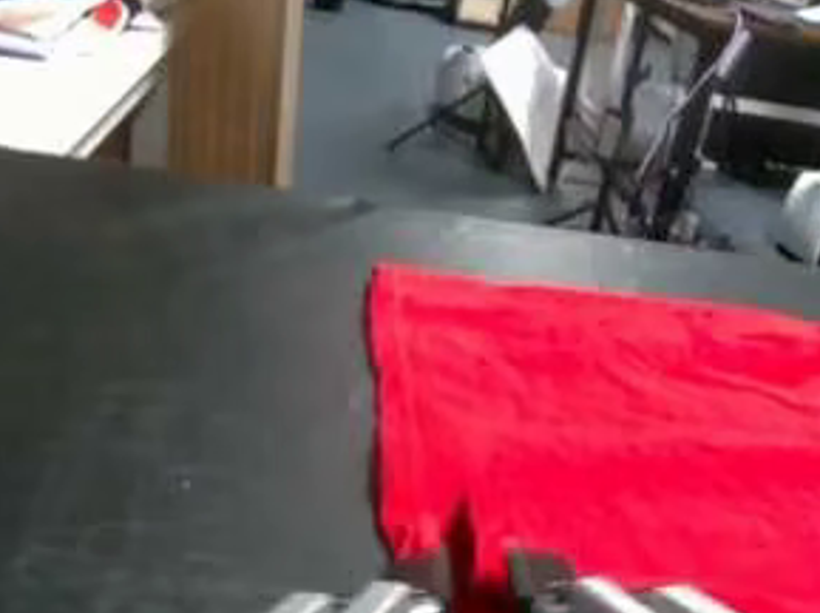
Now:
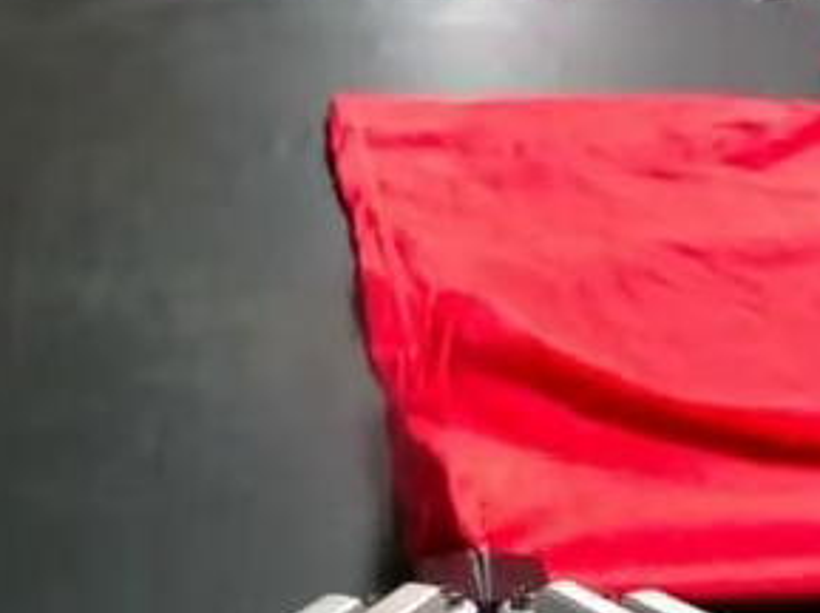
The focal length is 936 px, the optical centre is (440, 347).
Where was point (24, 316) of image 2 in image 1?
out of view
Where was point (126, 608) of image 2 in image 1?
out of view
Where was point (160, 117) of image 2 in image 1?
[220, 348]
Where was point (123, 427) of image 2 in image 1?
out of view
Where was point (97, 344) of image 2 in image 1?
out of view
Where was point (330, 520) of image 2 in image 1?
out of view
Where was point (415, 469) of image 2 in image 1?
out of view
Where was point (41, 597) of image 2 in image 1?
out of view
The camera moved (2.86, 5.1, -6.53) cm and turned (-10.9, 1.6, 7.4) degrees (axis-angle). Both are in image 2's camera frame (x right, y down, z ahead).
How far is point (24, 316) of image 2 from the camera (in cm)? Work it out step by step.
Same point in image 1: out of view, so can't triangulate
Depth by eye ≈ 33.5 cm
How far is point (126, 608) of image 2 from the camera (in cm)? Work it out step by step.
Same point in image 1: out of view, so can't triangulate
Depth by eye ≈ 24.4 cm
